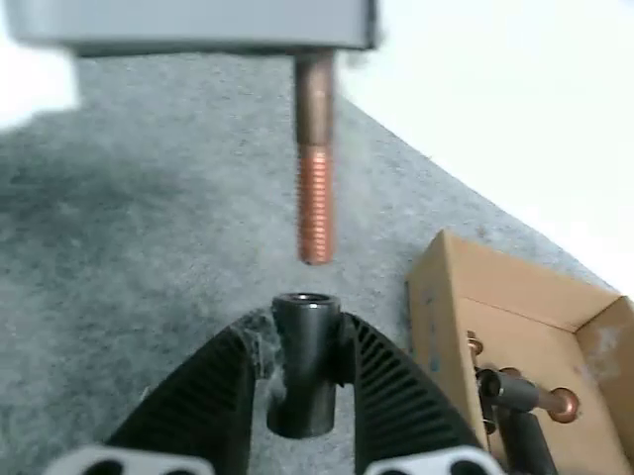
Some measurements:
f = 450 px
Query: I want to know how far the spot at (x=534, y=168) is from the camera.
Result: 43.9 cm
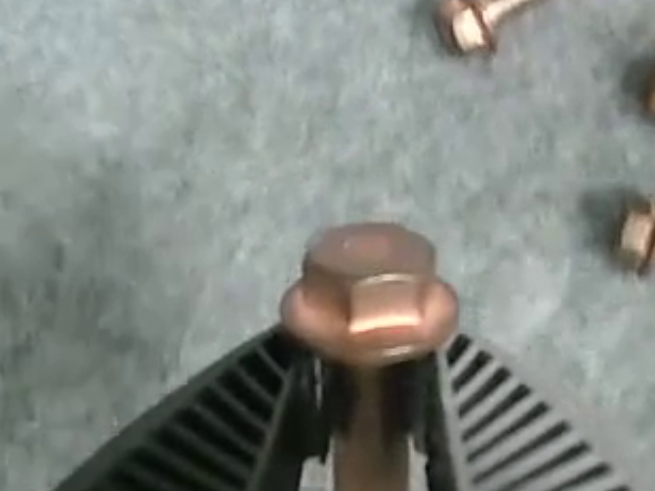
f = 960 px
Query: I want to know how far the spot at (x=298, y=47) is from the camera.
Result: 25.9 cm
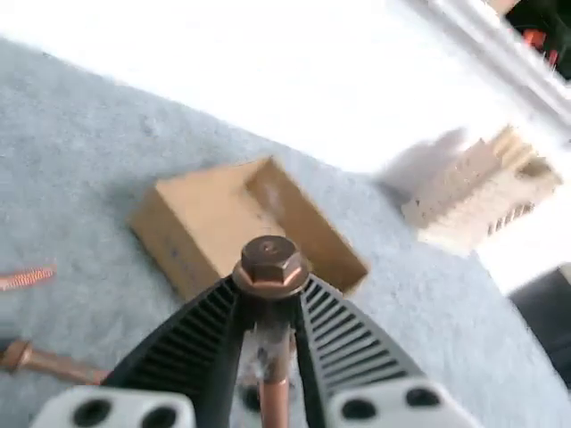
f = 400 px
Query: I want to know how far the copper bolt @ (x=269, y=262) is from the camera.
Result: 11.1 cm
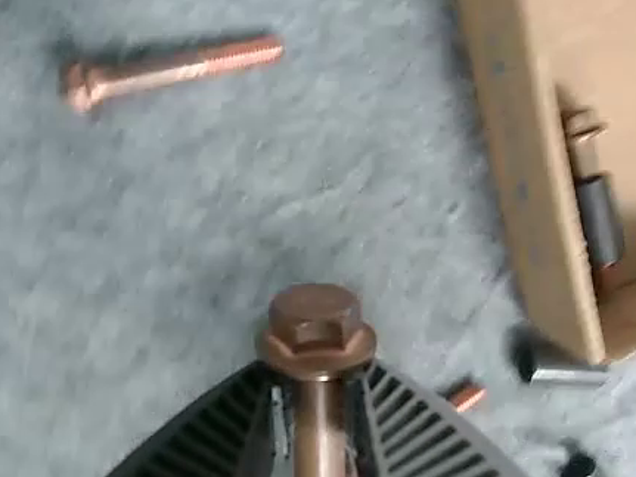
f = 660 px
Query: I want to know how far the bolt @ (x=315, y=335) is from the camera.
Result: 11.3 cm
